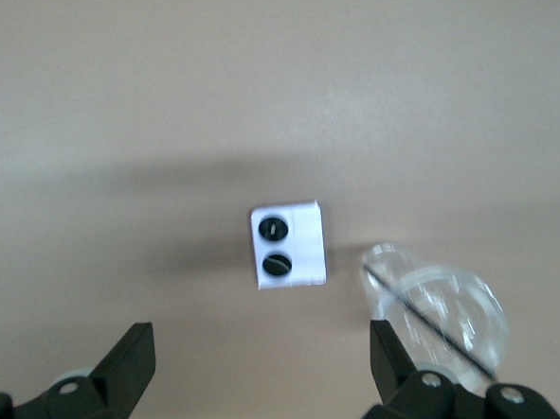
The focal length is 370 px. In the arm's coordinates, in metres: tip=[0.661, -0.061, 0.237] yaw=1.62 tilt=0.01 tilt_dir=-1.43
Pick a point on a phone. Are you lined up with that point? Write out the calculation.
Phone: at (288, 247)
Going straight down, the gripper lands at: (277, 224)
Offset right in the picture ≈ 0.012 m
Offset up in the picture ≈ -0.025 m
Picture right, in the arm's axes = (cos(yaw), sin(yaw)) = (cos(1.62), sin(1.62)) = (-0.049, 0.999)
Picture up, in the arm's axes = (-sin(yaw), cos(yaw)) = (-0.999, -0.049)
Move = offset right * picture right + offset up * picture up = 0.012 * (-0.049, 0.999) + (-0.025) * (-0.999, -0.049) = (0.024, 0.013) m
New position = tip + move = (0.661, -0.061) + (0.024, 0.013) = (0.685, -0.048) m
Distance to move = sqrt(0.024^2 + 0.013^2) = 0.027 m
Lined up (within 0.02 m)? 0.027 >= 0.02, so no
